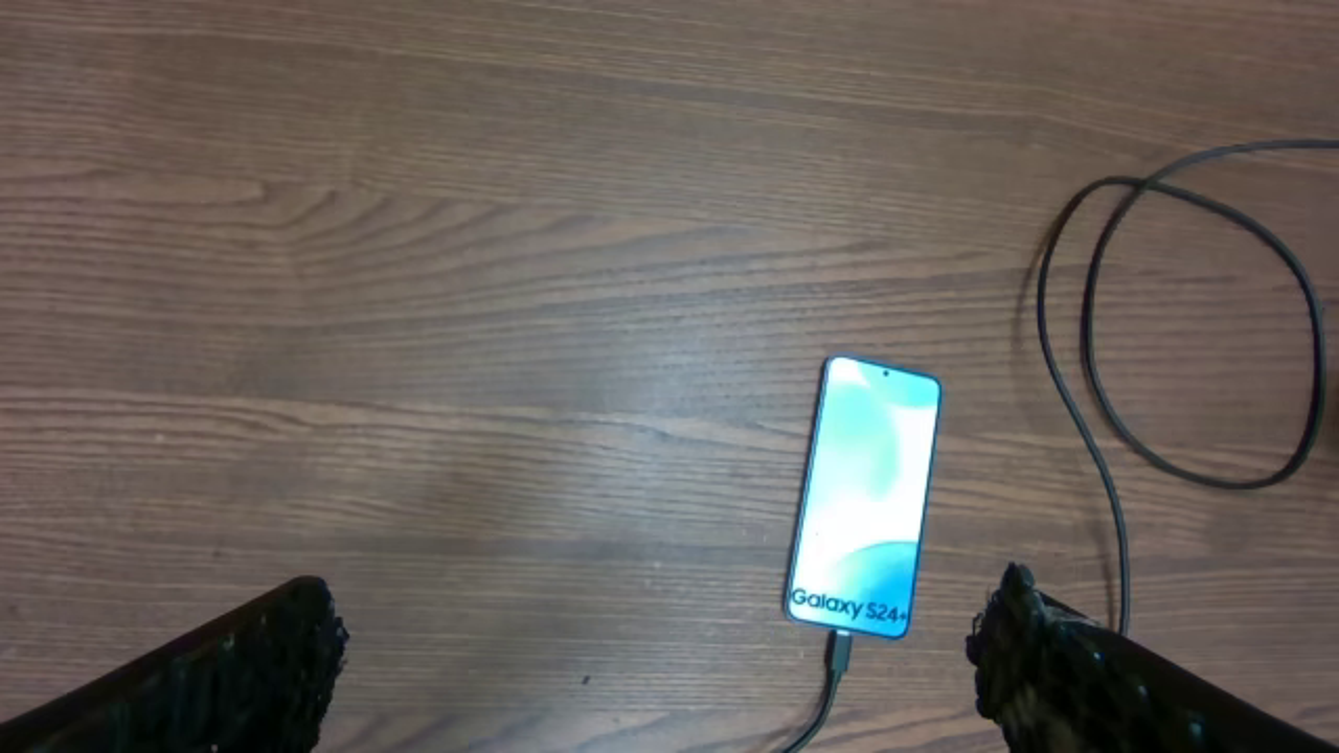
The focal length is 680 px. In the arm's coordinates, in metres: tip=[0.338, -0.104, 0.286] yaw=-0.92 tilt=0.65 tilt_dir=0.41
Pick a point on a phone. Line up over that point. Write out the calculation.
Phone: pixel (875, 421)
Where the gripper would land: (577, 524)
Error right in the image ≈ 0.175 m
Error up in the image ≈ 0.060 m
Image right, in the arm's axes = (cos(yaw), sin(yaw)) = (cos(-0.92), sin(-0.92)) = (0.606, -0.796)
Image up, in the arm's axes = (-sin(yaw), cos(yaw)) = (0.796, 0.606)
Move = error right × image right + error up × image up = 0.175 × (0.606, -0.796) + 0.060 × (0.796, 0.606) = (0.154, -0.103) m
Goal = tip + move = (0.338, -0.104) + (0.154, -0.103) = (0.492, -0.207) m
Length of the move = √(0.154² + (-0.103)²) = 0.185 m
Lined up before the move (within 0.02 m)? 0.185 ≥ 0.02, so no
